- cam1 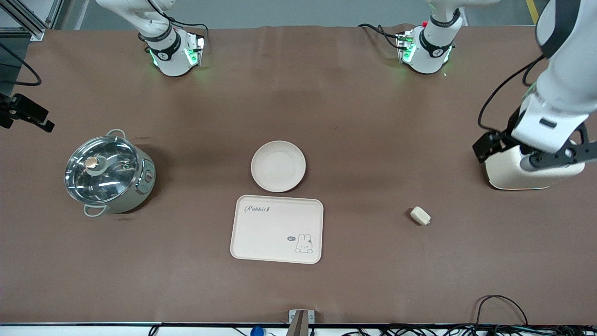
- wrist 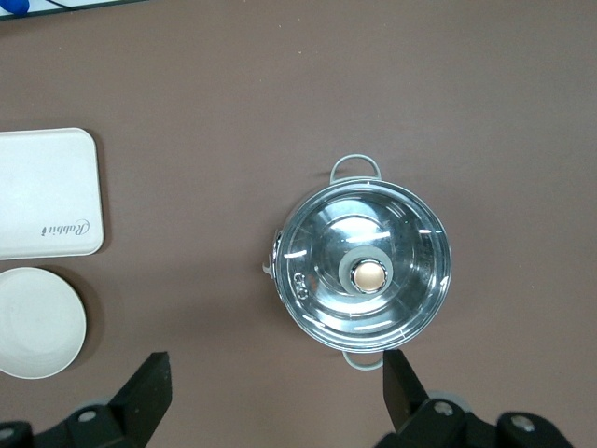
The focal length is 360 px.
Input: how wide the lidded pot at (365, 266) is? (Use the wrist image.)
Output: 24.5 cm
